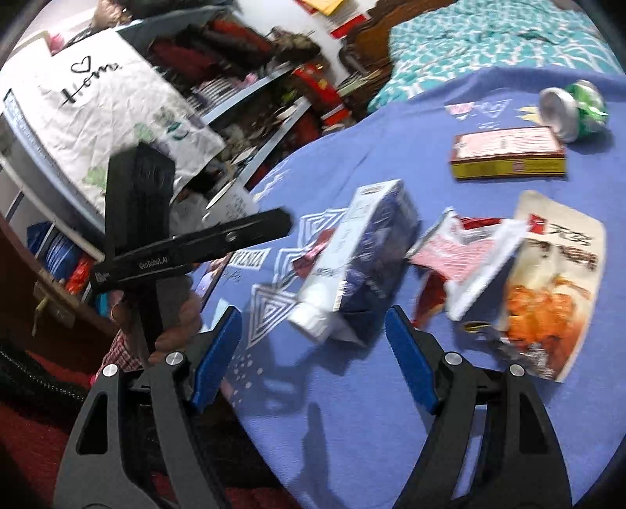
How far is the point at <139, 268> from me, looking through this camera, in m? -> About 0.117 m.
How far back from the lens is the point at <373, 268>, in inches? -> About 6.3 in.
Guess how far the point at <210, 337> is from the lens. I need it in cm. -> About 8.7 cm.
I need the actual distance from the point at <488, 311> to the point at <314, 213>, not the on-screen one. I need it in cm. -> About 26.8 cm.
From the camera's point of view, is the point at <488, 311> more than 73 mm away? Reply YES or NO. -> YES.
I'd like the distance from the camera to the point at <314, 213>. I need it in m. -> About 0.345 m.
